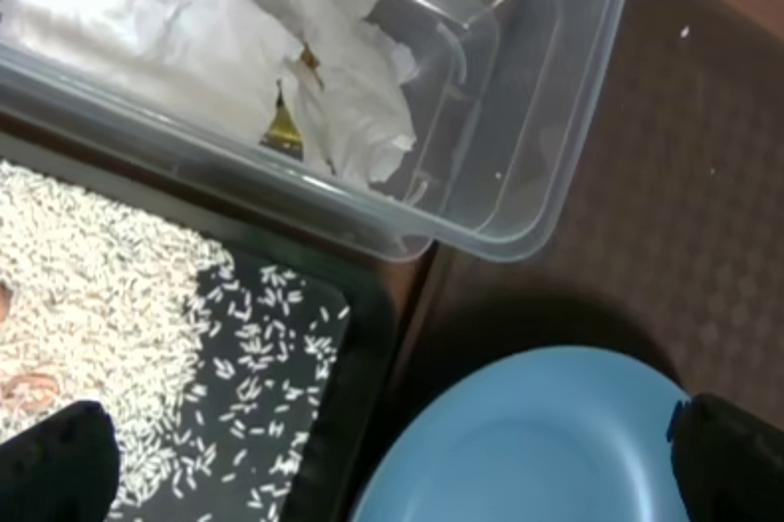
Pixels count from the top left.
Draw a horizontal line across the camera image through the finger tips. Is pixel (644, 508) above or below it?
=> below
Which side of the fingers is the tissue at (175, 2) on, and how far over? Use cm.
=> left: 7.3 cm
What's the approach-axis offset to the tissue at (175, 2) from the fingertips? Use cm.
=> 15.8 cm
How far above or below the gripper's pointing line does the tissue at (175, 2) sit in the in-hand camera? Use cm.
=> up: 3.8 cm
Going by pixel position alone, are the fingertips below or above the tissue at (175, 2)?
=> below
